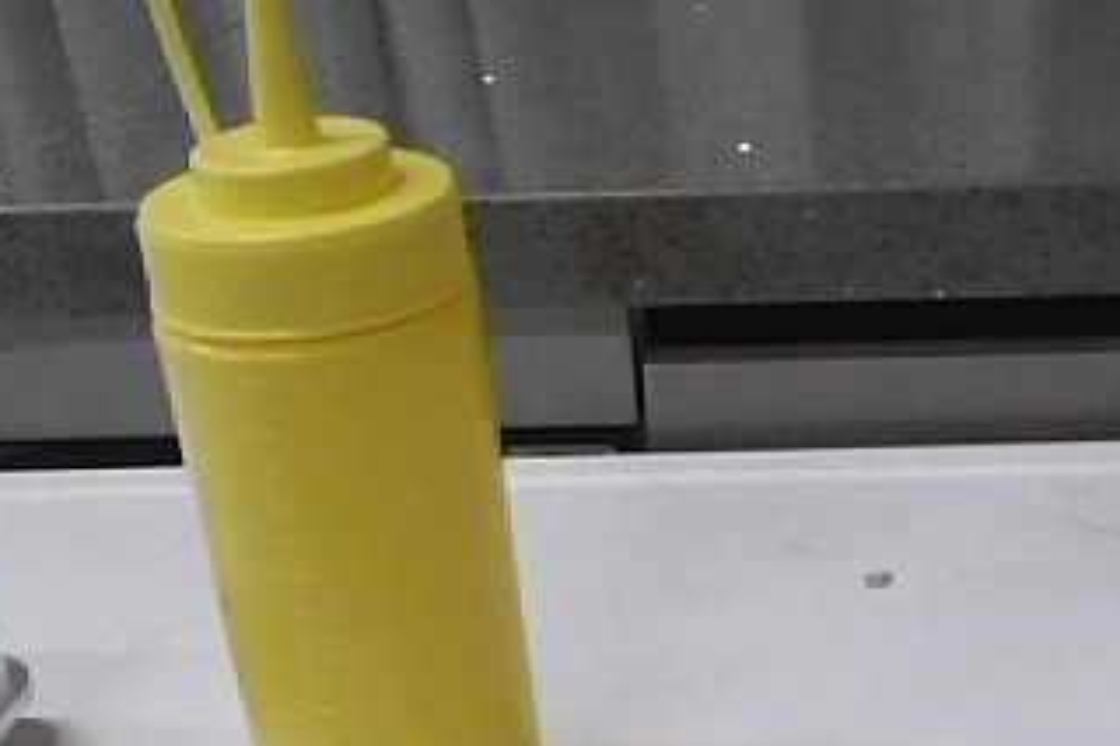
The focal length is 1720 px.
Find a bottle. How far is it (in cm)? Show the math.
Position in the image: (320, 330)
Edges: (178, 413), (489, 364)
Size in the image = sqrt((489 - 178)^2 + (413 - 364)^2) = 315 px
True size ≈ 6.0 cm
Distance from the camera = focal length * true size / size in the image = 1720 * 6.0 / 315 = 32.8 cm
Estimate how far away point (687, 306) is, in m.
0.601
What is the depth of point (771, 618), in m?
0.502
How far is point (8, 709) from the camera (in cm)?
43.8
